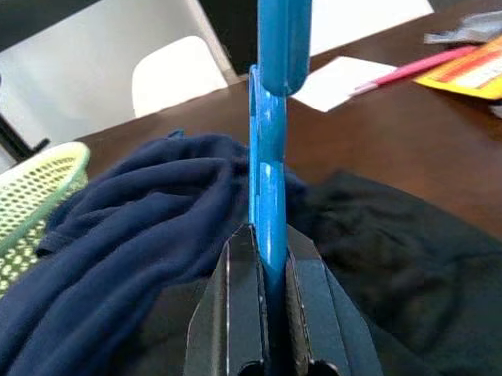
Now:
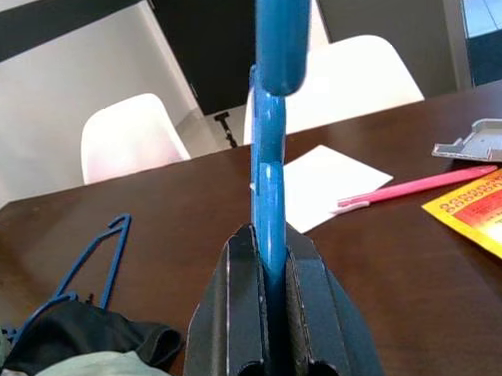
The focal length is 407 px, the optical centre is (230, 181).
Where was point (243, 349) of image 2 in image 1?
on the gripper
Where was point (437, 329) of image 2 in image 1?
[415, 144]
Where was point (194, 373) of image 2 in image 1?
on the gripper
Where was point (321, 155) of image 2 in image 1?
[341, 63]
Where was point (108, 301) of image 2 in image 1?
hidden
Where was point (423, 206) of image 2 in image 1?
[417, 80]
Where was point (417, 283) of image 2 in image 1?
[405, 123]
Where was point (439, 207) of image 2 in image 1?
[428, 78]
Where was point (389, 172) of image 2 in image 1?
[394, 64]
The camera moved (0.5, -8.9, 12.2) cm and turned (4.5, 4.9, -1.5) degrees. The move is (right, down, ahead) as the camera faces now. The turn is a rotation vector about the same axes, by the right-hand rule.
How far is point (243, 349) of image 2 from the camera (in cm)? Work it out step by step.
Match in image 1: it moves with the camera, so can't triangulate
Estimated depth ≈ 6.5 cm
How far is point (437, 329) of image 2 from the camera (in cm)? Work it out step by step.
Match in image 1: (415, 144)
Lens distortion: small
Corrected for the turn = (415, 144) rotated by (-4.5, -4.9, 1.5) degrees = (374, 181)
Shift in y = 181 - 329 = -148 px
Pixels from centre = 181 - 181 = 0 px
Depth = (focal length * move down - pixels from centre * move ahead) / shift = (407 * (-8.9) - 0 * 12.2) / (-148) = (-3622.3 - 0) / (-148) = -3622.3 / (-148) = 24.5 cm
